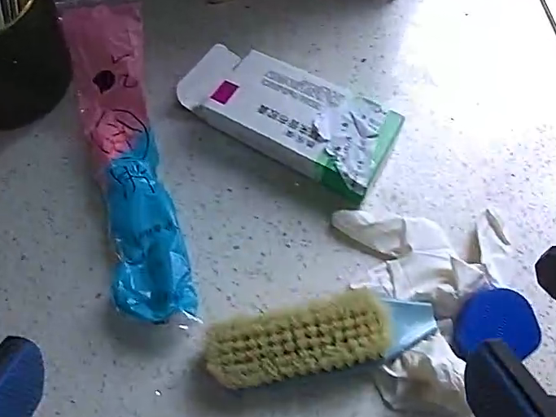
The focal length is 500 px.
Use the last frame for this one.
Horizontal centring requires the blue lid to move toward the left.
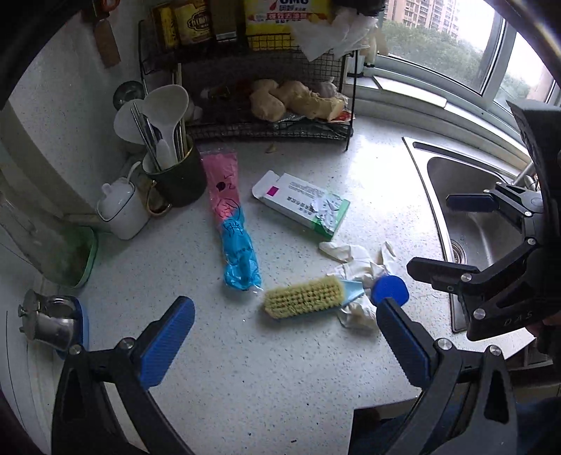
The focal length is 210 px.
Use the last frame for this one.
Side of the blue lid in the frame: right.
